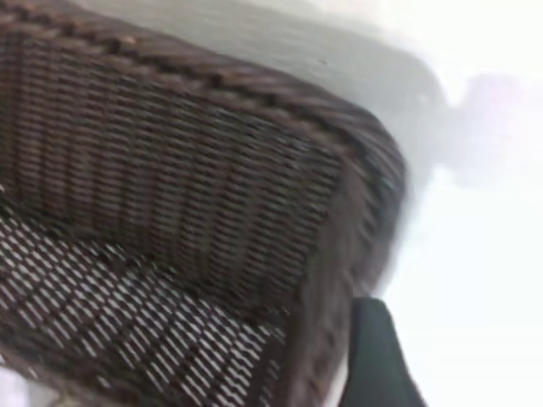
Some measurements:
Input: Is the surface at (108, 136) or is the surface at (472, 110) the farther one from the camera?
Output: the surface at (108, 136)
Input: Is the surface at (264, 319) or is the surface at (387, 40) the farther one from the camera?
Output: the surface at (264, 319)
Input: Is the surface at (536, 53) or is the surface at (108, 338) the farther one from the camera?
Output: the surface at (108, 338)
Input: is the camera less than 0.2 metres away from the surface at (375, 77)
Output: no
